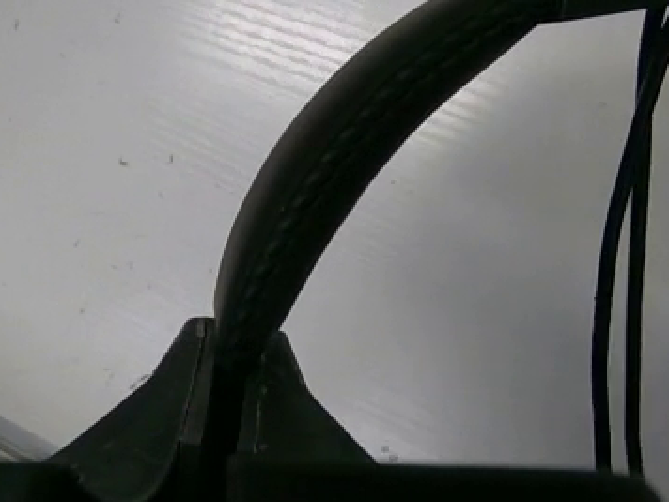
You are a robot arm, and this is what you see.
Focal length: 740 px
the spot at pixel [203, 170] camera distance: 0.350 m
the spot at pixel [666, 341] camera depth: 0.317 m
3D distance between the spot at pixel [203, 170] and the spot at pixel [211, 290]: 0.058 m
the spot at pixel [130, 132] to the spot at pixel [435, 472] dist: 0.344 m
the spot at pixel [130, 132] depth estimate: 0.355 m
